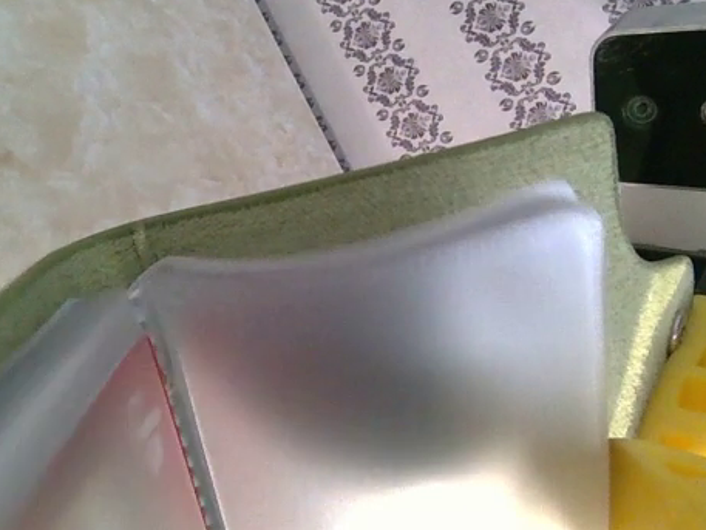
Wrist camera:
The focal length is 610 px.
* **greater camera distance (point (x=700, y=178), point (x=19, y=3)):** Point (x=19, y=3).
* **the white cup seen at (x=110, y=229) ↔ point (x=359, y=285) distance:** No white cup visible.
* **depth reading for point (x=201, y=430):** 7.8 cm.
